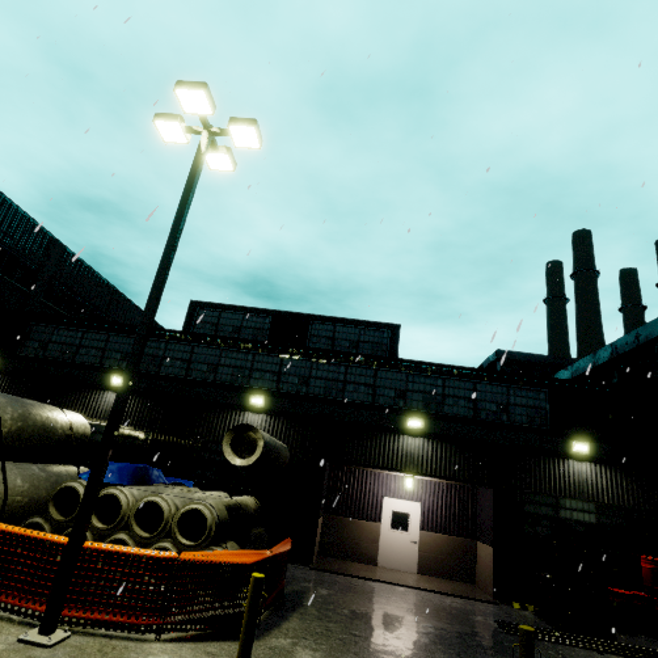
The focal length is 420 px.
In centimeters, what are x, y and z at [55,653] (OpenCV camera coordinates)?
(-386, 457, 596)

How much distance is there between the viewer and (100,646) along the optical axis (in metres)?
6.38

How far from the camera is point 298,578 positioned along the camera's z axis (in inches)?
500

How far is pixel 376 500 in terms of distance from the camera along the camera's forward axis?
17161 mm

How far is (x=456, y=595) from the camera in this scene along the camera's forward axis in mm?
13780

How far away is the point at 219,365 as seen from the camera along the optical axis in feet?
57.4

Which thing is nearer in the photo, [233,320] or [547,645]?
[547,645]

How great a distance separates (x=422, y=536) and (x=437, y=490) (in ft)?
5.91

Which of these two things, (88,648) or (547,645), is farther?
(547,645)

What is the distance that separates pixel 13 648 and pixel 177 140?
32.4ft

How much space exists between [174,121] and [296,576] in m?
13.0

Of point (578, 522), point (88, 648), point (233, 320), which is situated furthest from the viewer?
point (233, 320)

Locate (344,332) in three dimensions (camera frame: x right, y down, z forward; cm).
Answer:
(73, 17, 2092)

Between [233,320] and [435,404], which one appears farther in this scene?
[233,320]

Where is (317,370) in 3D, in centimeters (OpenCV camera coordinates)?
(-48, 170, 1722)

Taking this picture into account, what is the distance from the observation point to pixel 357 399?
16.7 meters

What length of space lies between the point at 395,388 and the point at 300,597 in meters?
8.15

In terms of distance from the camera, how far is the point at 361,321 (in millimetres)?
20909

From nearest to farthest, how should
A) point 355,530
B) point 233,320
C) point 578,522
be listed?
point 578,522 → point 355,530 → point 233,320

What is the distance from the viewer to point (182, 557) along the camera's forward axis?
7.31 metres

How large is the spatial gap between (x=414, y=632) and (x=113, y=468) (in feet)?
28.2

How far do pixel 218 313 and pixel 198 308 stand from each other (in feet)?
3.65

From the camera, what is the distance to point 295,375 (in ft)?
56.4
